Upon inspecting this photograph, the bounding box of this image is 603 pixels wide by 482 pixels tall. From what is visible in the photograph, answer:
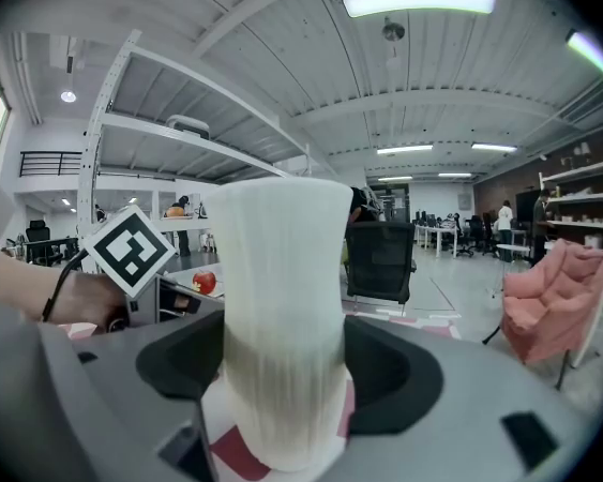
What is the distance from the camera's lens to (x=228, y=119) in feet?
3.319

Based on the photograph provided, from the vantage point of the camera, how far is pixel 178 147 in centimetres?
63.4

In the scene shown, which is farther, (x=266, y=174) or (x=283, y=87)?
(x=283, y=87)

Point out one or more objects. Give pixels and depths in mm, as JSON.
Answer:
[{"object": "tall white ribbed vase", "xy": [279, 307], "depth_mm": 59}]

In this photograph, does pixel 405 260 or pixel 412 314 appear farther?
pixel 412 314

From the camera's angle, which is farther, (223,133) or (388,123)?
(388,123)

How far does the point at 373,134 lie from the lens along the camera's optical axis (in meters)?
3.038

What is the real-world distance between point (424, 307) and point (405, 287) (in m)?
0.932

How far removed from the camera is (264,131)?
4.136 feet

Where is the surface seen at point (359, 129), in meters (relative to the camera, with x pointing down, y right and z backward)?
(-2.281, 1.227, -2.856)

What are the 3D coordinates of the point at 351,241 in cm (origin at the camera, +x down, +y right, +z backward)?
(0.5, 37.4, -118.3)

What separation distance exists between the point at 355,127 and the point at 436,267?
3229mm

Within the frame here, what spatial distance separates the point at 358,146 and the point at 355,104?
178.7 centimetres

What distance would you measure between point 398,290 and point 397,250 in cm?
30.6

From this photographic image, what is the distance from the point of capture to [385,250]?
42.56 inches

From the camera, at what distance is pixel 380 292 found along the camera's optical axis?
44.82 inches

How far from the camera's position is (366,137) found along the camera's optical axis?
319.8 centimetres

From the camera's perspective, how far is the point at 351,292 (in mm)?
1268
